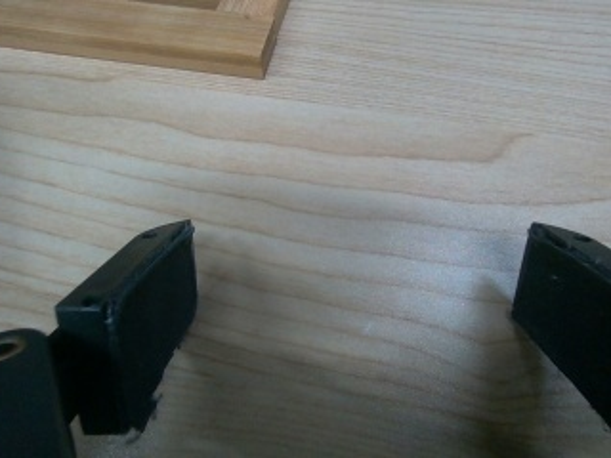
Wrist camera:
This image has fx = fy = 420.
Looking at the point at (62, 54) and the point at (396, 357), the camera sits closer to the point at (396, 357).
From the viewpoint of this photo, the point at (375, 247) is 0.115 m away.
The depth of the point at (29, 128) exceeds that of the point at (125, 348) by 0.070 m.
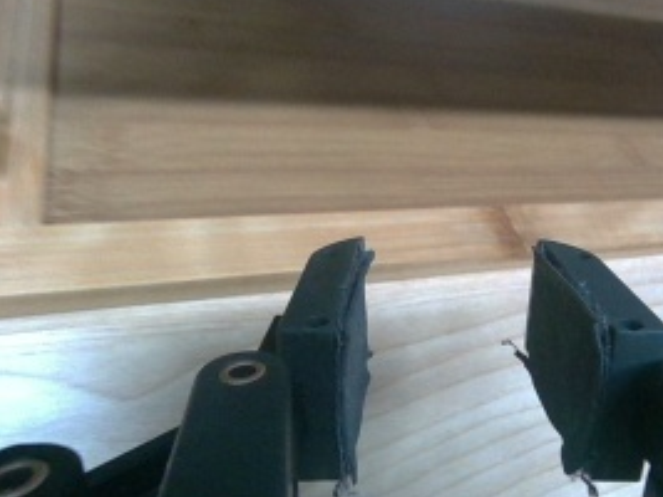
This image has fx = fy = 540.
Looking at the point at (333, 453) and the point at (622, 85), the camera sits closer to the point at (333, 453).
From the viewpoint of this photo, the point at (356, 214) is 0.165 m away.
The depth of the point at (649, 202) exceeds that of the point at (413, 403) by 0.056 m.
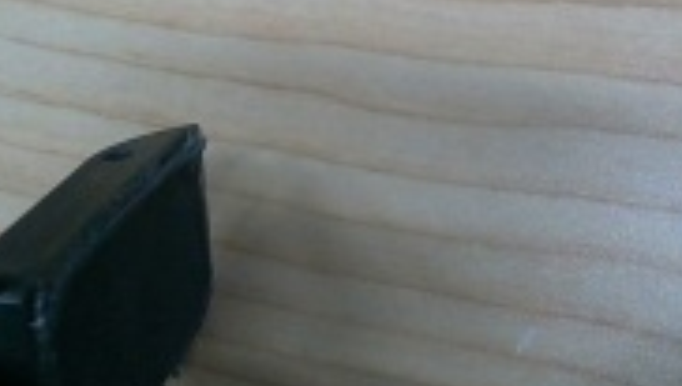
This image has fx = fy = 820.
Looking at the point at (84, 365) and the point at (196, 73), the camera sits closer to the point at (84, 365).
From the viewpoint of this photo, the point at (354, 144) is 0.118 m away.
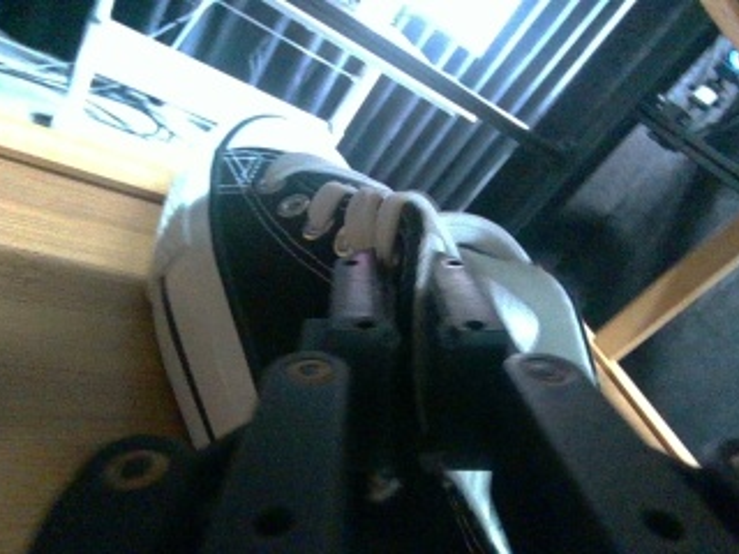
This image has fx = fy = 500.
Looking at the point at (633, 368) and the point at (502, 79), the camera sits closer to the point at (633, 368).
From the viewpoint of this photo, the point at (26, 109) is 1.370 m away.
